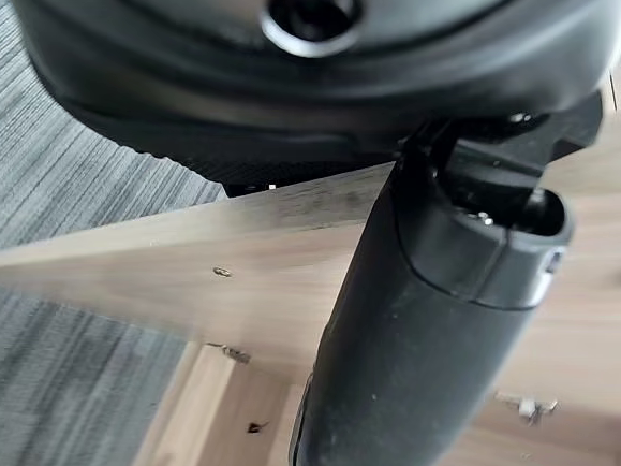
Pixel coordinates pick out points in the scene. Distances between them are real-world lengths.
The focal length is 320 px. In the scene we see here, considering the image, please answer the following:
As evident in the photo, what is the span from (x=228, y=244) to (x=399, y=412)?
92mm

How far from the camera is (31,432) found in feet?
1.851

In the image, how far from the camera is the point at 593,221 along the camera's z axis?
81mm

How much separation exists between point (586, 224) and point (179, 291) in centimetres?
22.6

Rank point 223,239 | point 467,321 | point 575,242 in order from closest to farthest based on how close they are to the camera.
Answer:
point 467,321
point 575,242
point 223,239

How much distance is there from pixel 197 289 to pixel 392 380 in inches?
6.95

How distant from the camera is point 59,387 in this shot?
59.9 centimetres

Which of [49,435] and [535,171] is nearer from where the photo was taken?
[535,171]

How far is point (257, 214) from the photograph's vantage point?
0.121m

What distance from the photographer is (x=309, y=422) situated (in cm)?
8.0

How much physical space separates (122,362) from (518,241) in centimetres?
79.5

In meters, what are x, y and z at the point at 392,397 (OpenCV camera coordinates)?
(0.015, 0.031, 0.060)

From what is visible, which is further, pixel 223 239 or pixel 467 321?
pixel 223 239

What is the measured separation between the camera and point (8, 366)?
0.550 m

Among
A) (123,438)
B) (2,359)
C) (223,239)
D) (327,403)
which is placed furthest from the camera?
(123,438)

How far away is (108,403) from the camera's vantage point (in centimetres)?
65.1

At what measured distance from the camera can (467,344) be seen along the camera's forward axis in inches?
2.02

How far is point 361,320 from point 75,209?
0.739 metres

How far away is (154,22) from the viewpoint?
42mm

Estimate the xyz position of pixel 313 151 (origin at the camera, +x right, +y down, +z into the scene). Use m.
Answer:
(0.001, -0.017, 0.068)

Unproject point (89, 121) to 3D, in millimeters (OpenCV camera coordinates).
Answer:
(-47, -23, 73)

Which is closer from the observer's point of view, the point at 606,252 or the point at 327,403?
the point at 327,403

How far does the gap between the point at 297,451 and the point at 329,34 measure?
0.330 feet
